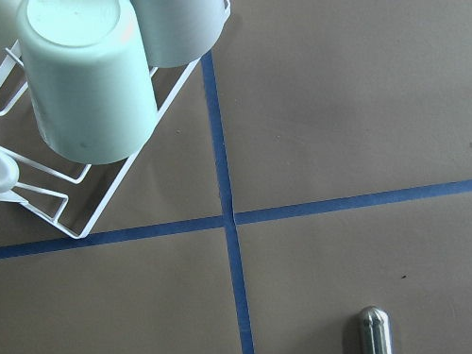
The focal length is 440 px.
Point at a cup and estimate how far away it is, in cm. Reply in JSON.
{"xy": [84, 59], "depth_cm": 20.8}
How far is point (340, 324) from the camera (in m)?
0.361
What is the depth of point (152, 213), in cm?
36.2
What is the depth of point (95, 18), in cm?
21.0
